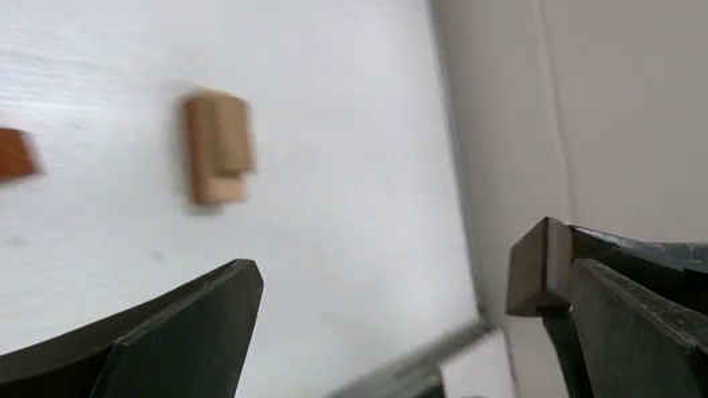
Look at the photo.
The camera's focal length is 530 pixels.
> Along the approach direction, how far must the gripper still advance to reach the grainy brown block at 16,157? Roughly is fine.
14 centimetres
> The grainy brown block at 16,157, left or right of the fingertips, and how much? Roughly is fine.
24 centimetres to the left
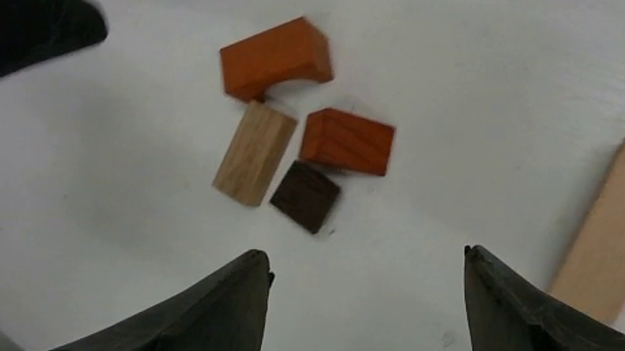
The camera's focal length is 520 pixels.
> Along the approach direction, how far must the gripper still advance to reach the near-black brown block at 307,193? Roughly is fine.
10 centimetres
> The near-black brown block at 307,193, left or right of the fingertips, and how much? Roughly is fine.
4 centimetres to the left
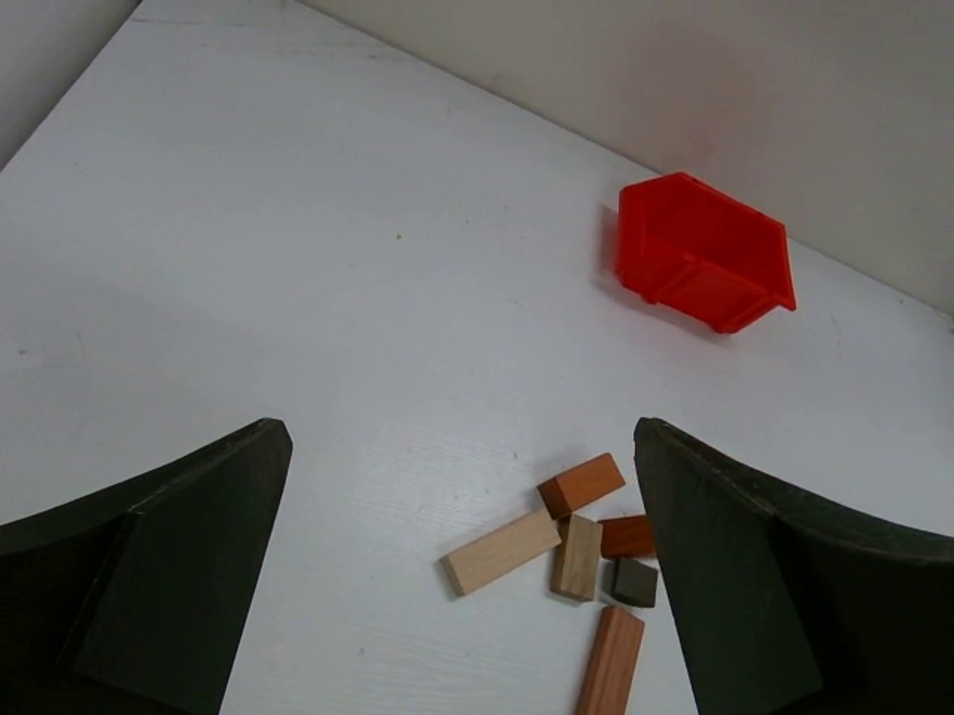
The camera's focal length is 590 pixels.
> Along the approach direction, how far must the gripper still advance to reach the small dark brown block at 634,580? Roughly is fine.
7 centimetres
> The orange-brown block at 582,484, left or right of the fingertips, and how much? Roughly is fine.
8 centimetres to the right
